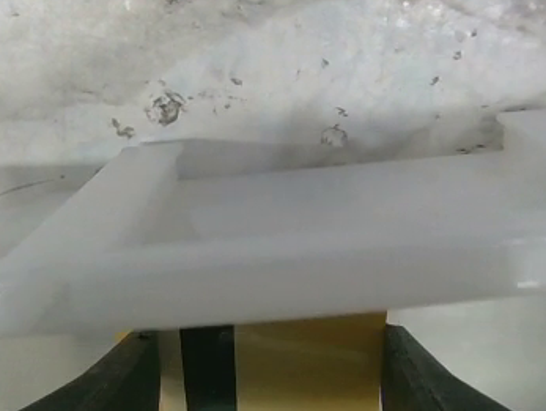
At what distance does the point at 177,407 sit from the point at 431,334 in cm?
7.3

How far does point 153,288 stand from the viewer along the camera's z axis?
0.085 metres

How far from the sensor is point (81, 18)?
149 millimetres

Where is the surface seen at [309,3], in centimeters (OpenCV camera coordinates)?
(0.8, -4.6, 14.7)

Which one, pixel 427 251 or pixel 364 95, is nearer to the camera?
pixel 427 251

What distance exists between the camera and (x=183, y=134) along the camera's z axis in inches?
6.16

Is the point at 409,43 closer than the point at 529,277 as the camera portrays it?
No

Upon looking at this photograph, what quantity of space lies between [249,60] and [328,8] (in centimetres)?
2.2

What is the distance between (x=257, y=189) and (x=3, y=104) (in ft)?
0.214

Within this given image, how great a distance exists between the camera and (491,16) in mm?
147

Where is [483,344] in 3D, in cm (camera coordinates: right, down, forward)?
(6.1, 4.0, 17.2)

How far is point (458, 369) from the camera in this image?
17.4 centimetres

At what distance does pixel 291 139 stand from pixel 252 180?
0.014 m

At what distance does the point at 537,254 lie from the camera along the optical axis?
0.260 feet

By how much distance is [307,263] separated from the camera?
0.082 meters

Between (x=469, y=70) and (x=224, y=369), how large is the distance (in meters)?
0.093

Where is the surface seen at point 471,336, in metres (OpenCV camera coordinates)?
(0.057, 0.037, 0.171)

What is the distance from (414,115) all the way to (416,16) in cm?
2.3

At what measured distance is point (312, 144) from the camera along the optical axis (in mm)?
156

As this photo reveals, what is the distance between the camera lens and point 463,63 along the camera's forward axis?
0.150 m

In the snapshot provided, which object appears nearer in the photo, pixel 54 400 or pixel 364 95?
pixel 54 400
